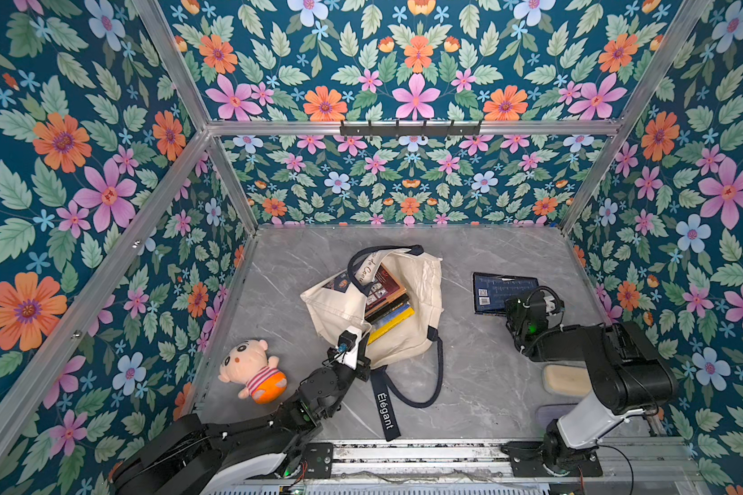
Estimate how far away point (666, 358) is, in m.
0.83
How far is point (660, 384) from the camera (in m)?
0.47
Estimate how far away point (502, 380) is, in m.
0.87
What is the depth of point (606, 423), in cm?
54.3
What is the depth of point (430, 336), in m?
0.87
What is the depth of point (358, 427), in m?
0.80
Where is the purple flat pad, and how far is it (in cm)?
(544, 414), 78.7 cm
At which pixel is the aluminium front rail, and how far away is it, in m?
(632, 472), 0.693 m
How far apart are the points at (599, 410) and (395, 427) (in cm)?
45.5
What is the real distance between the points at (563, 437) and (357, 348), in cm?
44.3
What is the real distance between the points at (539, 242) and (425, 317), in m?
0.58
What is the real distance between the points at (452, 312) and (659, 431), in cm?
59.6
